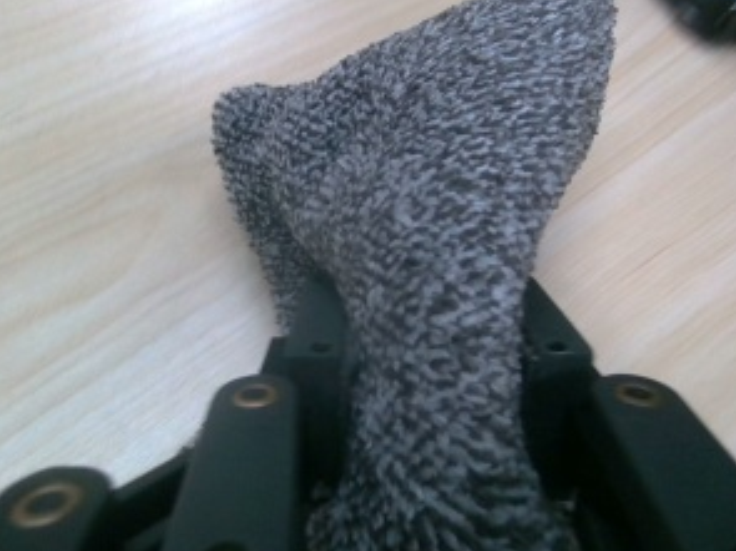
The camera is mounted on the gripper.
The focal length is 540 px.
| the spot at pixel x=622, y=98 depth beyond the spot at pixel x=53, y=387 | 2.0 in |
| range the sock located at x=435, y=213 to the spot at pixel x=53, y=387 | 4.1 in |
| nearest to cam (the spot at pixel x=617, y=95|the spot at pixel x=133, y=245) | The spot at pixel x=133, y=245 |
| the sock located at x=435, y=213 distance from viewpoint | 3.0 in |
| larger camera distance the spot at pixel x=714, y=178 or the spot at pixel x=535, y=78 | The spot at pixel x=714, y=178 |
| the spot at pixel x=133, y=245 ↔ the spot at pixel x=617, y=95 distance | 6.1 in |
